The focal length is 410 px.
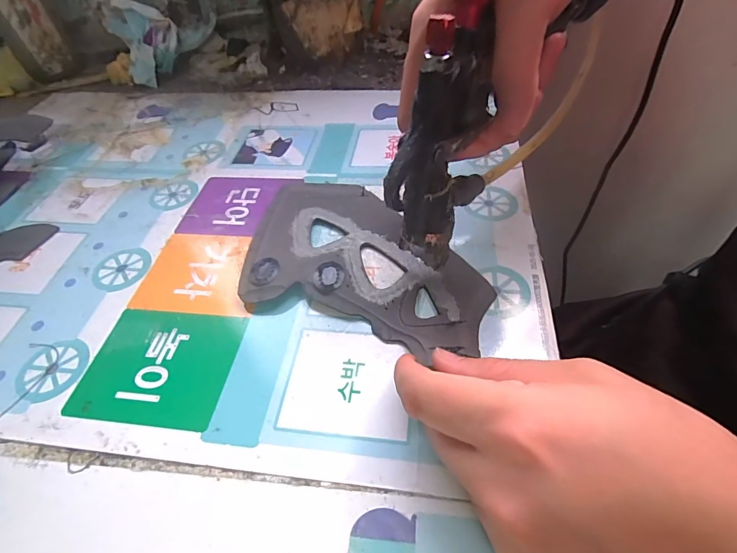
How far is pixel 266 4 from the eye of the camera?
45.0 cm

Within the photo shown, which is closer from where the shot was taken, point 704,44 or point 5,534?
point 5,534

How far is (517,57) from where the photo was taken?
192mm

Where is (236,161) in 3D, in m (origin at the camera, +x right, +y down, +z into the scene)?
(-0.120, -0.104, 0.376)

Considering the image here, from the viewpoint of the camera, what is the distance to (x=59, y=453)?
0.21 meters

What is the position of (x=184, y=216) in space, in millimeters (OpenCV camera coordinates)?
(-147, -48, 330)

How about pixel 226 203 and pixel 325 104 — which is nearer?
pixel 226 203

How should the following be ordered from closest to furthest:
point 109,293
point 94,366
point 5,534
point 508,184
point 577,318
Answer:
1. point 5,534
2. point 94,366
3. point 109,293
4. point 508,184
5. point 577,318

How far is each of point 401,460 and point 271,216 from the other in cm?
20.0

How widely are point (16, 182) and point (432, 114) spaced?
1.302 ft

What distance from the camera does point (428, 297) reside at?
25.6 centimetres

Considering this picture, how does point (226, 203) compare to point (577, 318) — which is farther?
point (577, 318)

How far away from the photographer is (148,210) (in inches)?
13.30

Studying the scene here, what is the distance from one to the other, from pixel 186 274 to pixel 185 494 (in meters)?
0.15

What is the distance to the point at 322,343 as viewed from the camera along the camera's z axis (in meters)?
0.24

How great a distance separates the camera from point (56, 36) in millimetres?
514

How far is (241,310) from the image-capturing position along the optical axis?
0.26 metres

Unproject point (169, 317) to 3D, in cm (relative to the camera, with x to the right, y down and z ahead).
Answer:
(-12.6, 2.6, 26.4)

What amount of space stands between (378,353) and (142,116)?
39.3 centimetres

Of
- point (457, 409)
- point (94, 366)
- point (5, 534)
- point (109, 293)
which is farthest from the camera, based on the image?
point (109, 293)

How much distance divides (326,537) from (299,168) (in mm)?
279

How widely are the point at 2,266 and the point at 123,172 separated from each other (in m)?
0.12

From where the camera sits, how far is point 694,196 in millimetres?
686
